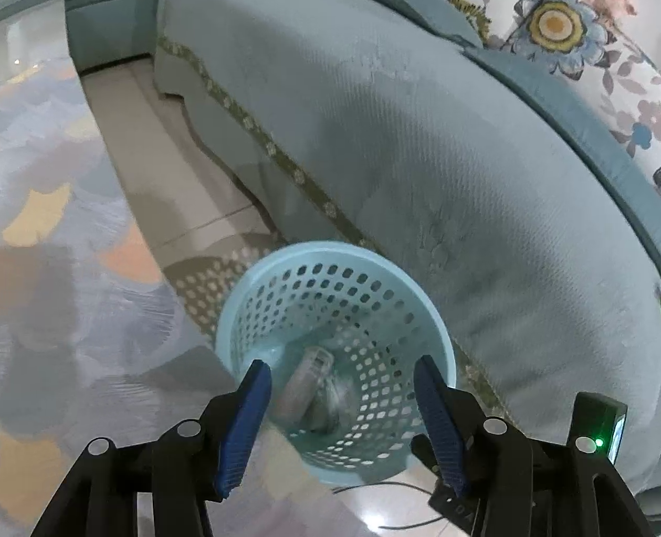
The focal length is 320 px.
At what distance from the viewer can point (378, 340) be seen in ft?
1.539

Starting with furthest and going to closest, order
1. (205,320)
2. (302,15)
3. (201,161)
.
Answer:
(201,161) > (205,320) > (302,15)

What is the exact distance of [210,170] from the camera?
715mm

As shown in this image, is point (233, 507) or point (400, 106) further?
point (400, 106)

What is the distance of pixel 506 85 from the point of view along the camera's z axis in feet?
1.664

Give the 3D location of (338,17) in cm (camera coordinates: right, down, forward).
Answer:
(0.9, -44.3, 44.2)

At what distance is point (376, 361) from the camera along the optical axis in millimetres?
482

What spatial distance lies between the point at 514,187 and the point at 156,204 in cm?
66.6

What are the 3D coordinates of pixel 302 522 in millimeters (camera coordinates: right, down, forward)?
(-14, 109, 107)

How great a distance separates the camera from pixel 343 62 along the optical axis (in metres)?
0.367

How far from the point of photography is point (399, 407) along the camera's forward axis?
0.404 meters

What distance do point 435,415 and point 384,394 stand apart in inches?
15.41

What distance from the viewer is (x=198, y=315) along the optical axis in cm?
55.7

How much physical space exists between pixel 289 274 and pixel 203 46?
57.7 centimetres

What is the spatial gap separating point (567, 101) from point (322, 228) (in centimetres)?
58.7

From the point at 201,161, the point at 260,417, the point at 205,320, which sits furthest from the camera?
the point at 201,161

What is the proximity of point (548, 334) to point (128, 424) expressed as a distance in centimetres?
41.2

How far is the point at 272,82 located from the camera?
1.505ft

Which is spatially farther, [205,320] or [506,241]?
[205,320]

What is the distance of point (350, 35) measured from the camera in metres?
0.402

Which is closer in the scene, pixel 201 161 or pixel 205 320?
pixel 205 320

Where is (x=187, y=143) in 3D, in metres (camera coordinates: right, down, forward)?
(-0.372, -0.327, 0.736)

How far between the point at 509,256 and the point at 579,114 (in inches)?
18.20
